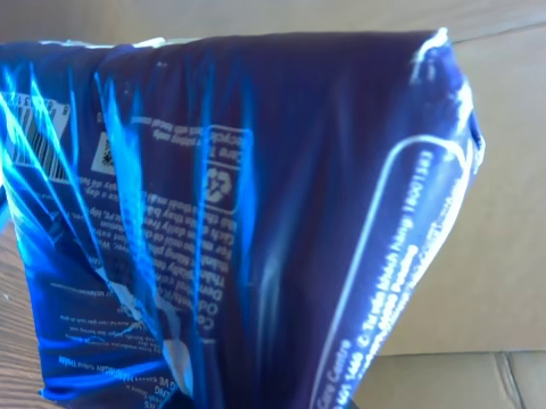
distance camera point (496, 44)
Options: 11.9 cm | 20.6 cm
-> 20.6 cm
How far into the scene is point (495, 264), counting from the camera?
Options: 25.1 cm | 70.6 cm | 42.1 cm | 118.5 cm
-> 42.1 cm
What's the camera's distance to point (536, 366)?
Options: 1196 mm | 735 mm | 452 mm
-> 735 mm
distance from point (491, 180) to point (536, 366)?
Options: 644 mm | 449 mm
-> 644 mm
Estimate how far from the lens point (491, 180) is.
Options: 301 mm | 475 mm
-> 301 mm
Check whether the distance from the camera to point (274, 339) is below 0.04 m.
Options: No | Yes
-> No
